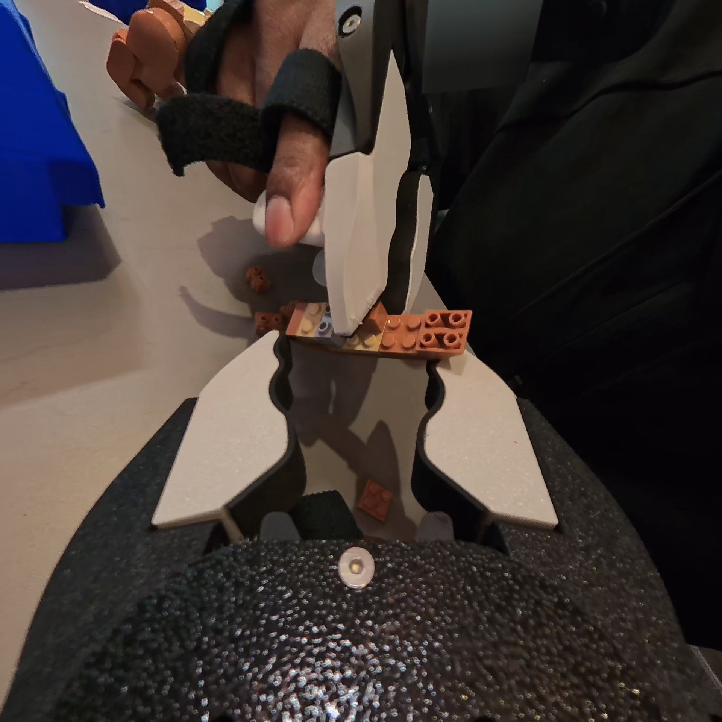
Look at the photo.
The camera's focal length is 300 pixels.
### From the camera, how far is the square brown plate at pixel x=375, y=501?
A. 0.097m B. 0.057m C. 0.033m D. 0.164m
D.

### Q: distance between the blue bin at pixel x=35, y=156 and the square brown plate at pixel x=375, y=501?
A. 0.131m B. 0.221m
B.

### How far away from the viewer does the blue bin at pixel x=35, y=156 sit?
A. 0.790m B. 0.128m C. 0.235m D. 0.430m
B.

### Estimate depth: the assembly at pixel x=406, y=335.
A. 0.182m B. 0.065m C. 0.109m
C.

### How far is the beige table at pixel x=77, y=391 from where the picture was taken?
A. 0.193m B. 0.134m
B.

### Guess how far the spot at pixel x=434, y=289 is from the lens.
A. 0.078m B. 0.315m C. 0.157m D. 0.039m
B.

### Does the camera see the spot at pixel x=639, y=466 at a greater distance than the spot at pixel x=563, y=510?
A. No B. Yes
B.

